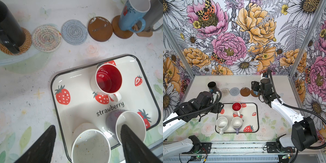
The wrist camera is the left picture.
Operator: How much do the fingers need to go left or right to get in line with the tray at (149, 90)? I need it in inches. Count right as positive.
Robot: 9.6
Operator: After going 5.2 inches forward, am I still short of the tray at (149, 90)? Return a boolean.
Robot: True
